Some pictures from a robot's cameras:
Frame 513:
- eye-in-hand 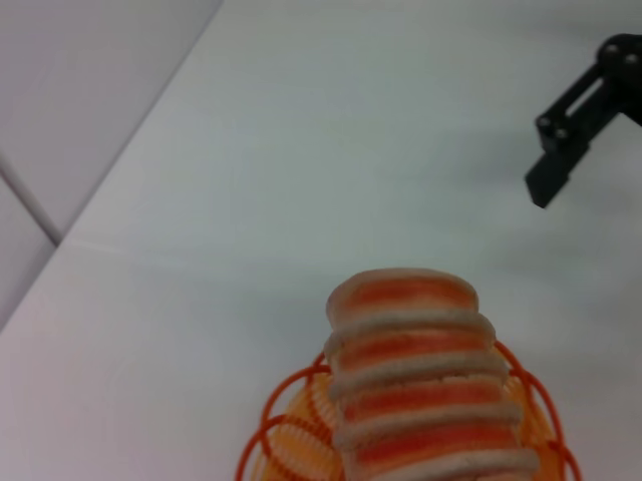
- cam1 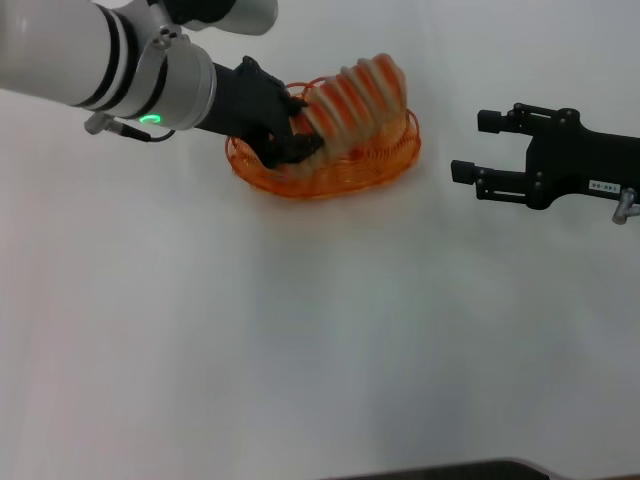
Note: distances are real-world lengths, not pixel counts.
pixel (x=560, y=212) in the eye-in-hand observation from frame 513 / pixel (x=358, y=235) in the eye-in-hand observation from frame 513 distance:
12 cm
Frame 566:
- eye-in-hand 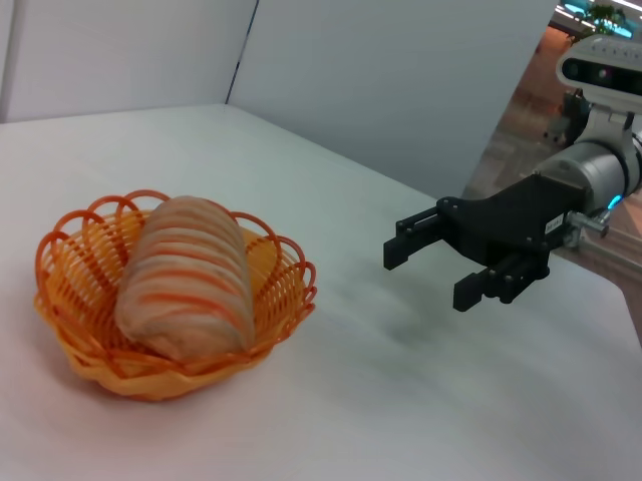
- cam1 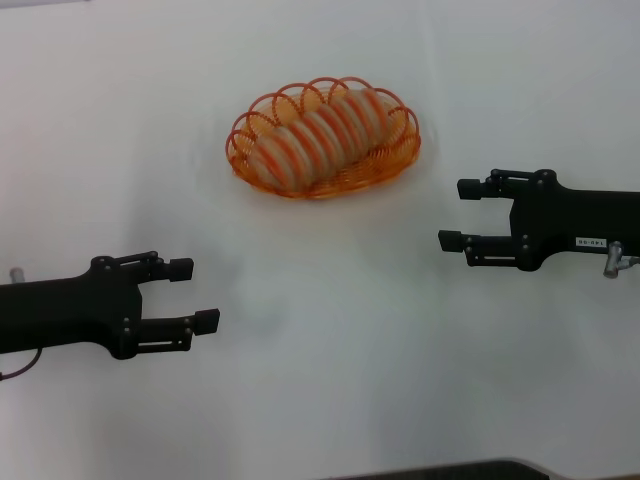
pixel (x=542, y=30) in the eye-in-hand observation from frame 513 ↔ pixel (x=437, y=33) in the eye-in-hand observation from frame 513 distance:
8 cm
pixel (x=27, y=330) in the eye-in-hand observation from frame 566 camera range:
31 cm
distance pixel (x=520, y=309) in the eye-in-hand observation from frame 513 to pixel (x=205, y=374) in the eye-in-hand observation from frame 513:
18 cm
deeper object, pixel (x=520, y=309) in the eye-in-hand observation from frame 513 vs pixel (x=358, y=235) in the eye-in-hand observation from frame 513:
Pixel (x=358, y=235) in the eye-in-hand observation from frame 513
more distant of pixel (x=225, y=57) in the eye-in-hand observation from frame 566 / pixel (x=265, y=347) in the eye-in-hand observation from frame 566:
Pixel (x=225, y=57) in the eye-in-hand observation from frame 566
